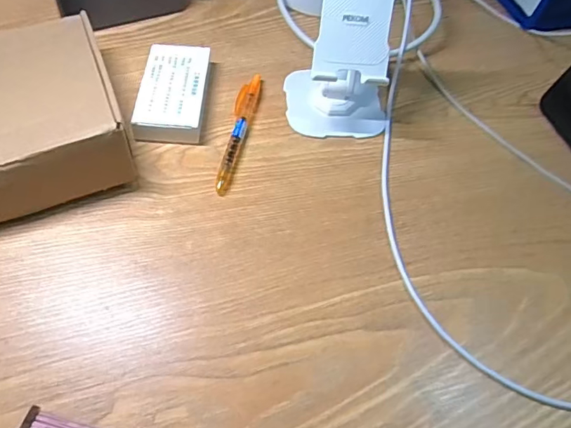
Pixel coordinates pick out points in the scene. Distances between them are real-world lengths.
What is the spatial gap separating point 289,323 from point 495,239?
0.575 ft

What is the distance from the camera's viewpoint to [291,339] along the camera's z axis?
0.32m

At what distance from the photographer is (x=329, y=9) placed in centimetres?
37.4

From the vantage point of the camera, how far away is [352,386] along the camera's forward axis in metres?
0.31

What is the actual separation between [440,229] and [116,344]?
25.1 centimetres

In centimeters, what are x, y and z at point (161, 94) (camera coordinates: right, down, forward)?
(-10.7, -10.3, 40.3)

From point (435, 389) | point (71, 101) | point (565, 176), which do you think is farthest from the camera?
point (565, 176)

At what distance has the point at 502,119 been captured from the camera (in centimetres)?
46.4

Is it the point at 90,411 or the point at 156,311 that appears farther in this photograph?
the point at 156,311

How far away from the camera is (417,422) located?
301 millimetres

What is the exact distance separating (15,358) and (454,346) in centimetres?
28.0

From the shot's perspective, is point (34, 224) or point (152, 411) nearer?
point (152, 411)

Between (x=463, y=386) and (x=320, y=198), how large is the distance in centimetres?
16.1

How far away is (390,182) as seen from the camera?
403 millimetres

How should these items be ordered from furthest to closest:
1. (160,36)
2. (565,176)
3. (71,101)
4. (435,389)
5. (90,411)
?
(160,36) > (565,176) > (71,101) > (435,389) > (90,411)

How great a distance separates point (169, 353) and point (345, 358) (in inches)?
4.42

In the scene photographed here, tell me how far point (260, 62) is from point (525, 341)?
32.8cm

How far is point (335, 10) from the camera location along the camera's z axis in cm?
37.5

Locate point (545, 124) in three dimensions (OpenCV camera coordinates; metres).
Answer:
(0.233, -0.082, 0.463)

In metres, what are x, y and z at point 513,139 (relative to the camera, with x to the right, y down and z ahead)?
(0.201, -0.067, 0.454)

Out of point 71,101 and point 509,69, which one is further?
point 509,69

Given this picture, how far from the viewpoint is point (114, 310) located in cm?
31.4

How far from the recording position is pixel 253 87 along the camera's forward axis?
1.442ft
